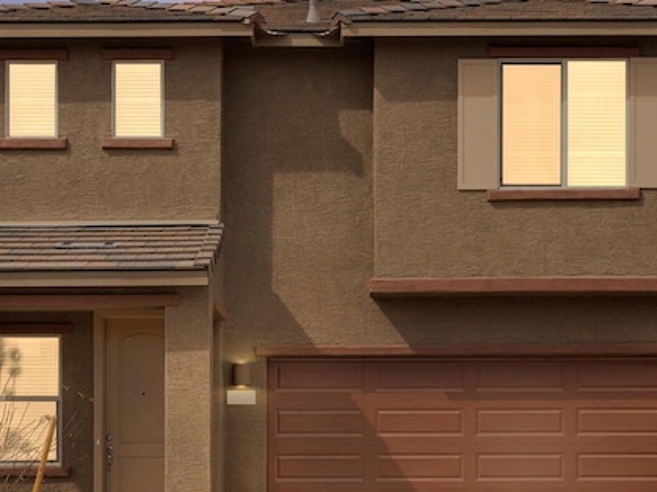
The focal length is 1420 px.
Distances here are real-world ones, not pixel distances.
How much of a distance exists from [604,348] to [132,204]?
5955 mm

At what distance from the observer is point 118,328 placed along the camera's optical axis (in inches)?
674

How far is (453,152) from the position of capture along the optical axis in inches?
666

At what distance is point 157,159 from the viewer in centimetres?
1694

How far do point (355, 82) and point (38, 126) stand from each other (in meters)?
3.90

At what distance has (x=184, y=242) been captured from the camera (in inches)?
633

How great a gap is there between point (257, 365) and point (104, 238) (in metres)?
2.54

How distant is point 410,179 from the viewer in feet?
55.4

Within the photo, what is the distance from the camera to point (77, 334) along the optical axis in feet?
55.8

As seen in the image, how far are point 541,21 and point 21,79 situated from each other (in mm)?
6284

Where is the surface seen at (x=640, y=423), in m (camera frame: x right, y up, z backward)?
(3.82, -2.18, -17.38)

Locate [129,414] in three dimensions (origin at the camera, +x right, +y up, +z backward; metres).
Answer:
(-2.40, -2.03, -17.08)

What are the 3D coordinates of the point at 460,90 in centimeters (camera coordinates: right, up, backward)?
(157, 186, -1692)

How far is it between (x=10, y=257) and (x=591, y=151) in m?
6.93

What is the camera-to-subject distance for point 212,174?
16859mm

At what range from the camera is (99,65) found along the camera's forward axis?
17.1 m

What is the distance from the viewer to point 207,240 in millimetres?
16157

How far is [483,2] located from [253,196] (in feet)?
12.4
